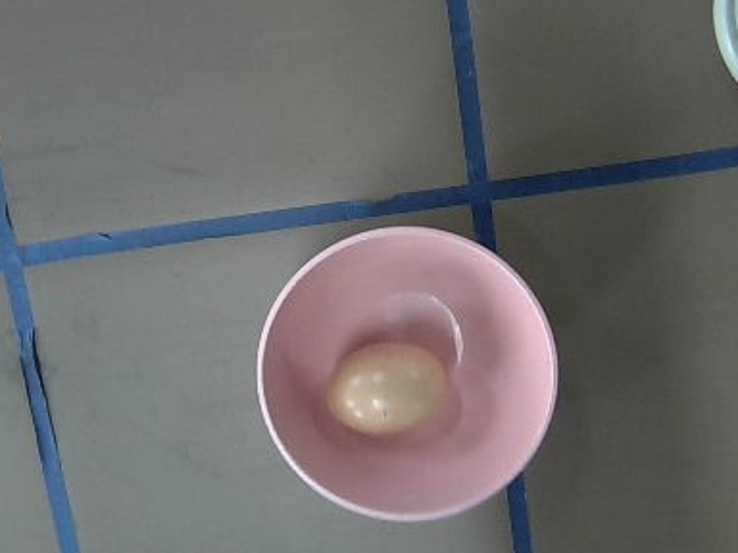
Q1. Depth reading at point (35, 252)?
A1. 45.6 centimetres

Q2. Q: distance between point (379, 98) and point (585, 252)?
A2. 12.7 centimetres

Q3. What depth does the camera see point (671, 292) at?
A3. 43.9 centimetres

